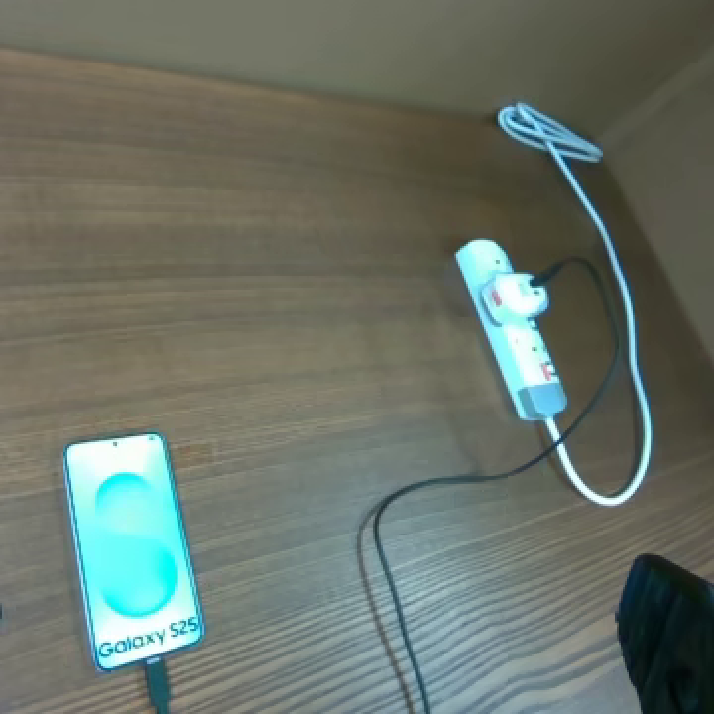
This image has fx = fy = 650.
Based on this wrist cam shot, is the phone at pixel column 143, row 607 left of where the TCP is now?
yes
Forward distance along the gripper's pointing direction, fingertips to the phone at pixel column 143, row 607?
228 mm
